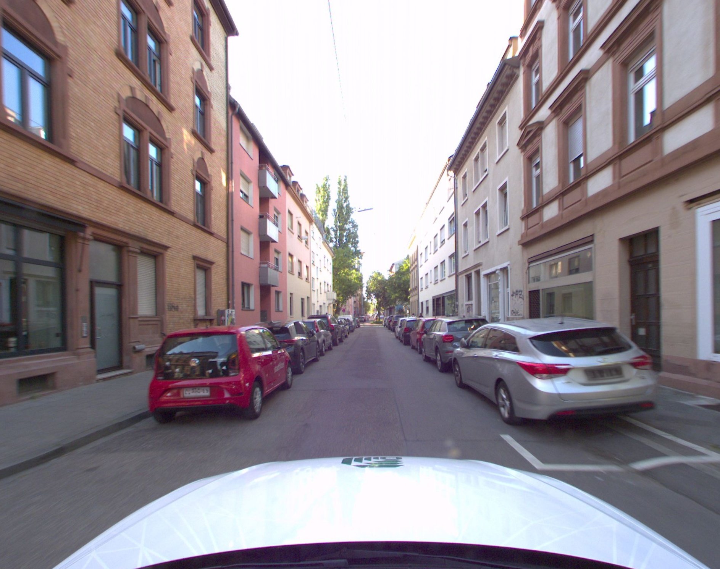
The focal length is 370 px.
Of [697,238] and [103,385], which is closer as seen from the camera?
[697,238]

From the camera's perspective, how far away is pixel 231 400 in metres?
5.35

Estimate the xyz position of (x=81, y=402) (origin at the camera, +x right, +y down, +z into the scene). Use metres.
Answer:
(-4.82, 2.03, 6.35)

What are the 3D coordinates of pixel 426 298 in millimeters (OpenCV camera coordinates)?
(6889, 1465, 38258)

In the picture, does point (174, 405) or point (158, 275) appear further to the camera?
point (158, 275)

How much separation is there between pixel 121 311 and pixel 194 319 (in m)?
3.66

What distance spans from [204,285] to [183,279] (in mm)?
1976

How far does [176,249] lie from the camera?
12319 mm

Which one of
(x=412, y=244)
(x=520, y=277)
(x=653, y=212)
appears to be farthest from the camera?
(x=412, y=244)

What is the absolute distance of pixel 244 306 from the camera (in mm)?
19141

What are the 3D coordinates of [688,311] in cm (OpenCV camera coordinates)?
(584, 48, 647)

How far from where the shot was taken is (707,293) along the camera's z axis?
6.12 metres

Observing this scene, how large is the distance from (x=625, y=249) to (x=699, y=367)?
314 cm

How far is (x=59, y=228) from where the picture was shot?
793 centimetres

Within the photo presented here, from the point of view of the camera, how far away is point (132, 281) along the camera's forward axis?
32.8ft

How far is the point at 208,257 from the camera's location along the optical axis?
14792 millimetres

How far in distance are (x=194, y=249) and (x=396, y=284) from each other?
4930 cm

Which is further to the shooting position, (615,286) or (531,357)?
(615,286)

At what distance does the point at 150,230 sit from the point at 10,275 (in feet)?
11.2

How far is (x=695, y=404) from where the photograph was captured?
18.3 ft

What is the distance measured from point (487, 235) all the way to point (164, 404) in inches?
665

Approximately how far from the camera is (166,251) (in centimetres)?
1169

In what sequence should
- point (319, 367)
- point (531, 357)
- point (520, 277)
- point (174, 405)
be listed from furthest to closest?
1. point (520, 277)
2. point (319, 367)
3. point (174, 405)
4. point (531, 357)
